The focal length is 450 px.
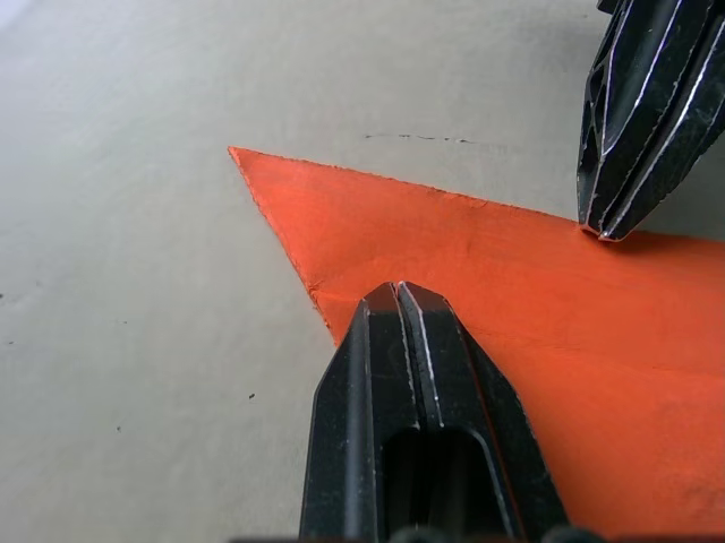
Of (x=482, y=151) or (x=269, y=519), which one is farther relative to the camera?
(x=482, y=151)

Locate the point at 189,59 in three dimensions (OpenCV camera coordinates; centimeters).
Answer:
(-6.1, -7.4, 15.4)

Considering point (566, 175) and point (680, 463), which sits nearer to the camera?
point (680, 463)

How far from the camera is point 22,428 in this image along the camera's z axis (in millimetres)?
91

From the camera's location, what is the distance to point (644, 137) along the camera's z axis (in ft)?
0.321

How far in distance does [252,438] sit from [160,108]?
111 millimetres

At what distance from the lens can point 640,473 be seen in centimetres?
8.3

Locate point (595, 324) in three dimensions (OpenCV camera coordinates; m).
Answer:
(0.053, 0.012, 0.100)

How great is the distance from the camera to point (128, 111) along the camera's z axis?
0.143 m

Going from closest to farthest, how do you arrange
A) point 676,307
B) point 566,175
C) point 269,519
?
1. point 269,519
2. point 676,307
3. point 566,175

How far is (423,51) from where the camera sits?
15.1 cm

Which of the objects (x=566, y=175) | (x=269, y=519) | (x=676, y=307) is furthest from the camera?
(x=566, y=175)

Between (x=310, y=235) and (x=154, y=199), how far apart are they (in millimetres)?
48

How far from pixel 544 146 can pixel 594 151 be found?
21 mm

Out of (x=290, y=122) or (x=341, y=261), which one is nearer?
(x=341, y=261)

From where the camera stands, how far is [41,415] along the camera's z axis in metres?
0.093

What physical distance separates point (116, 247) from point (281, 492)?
76mm

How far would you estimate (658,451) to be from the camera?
0.084 meters

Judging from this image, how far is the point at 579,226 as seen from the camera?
11.5 cm

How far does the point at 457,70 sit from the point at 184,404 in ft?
0.419

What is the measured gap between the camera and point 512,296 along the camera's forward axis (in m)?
0.105

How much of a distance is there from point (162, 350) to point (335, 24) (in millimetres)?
128

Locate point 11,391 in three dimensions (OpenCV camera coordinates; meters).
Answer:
(-0.077, 0.027, 0.096)
